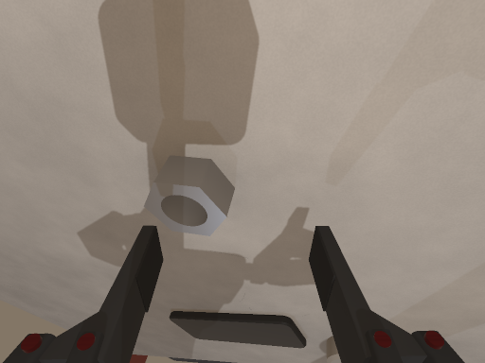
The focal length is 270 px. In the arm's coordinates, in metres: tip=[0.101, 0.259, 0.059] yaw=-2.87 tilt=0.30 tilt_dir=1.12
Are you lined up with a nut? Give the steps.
Nut: at (194, 185)
Going straight down, the gripper lands at: (248, 194)
Offset right in the picture ≈ -0.022 m
Offset up in the picture ≈ 0.023 m
Picture right, in the arm's axes = (cos(yaw), sin(yaw)) = (cos(-2.87), sin(-2.87)) = (-0.963, -0.268)
Picture up, in the arm's axes = (-sin(yaw), cos(yaw)) = (0.268, -0.963)
Move = offset right * picture right + offset up * picture up = -0.022 * (-0.963, -0.268) + 0.023 * (0.268, -0.963) = (0.027, -0.016) m
Target = tip + move = (0.101, 0.259) + (0.027, -0.016) = (0.128, 0.243) m
Length of the move = sqrt(0.027^2 + (-0.016)^2) = 0.031 m
Lined up (within 0.02 m)? 0.031 >= 0.02, so no
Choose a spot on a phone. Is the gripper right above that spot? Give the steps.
Phone: at (241, 328)
Going straight down, the gripper lands at: (248, 194)
Offset right in the picture ≈ 0.001 m
Offset up in the picture ≈ -0.201 m
Picture right, in the arm's axes = (cos(yaw), sin(yaw)) = (cos(-2.87), sin(-2.87)) = (-0.963, -0.268)
Picture up, in the arm's axes = (-sin(yaw), cos(yaw)) = (0.268, -0.963)
Move = offset right * picture right + offset up * picture up = 0.001 * (-0.963, -0.268) + (-0.201) * (0.268, -0.963) = (-0.055, 0.193) m
Target = tip + move = (0.101, 0.259) + (-0.055, 0.193) = (0.046, 0.452) m
Length of the move = sqrt((-0.055)^2 + 0.193^2) = 0.201 m
Lined up (within 0.02 m)? 0.201 >= 0.02, so no
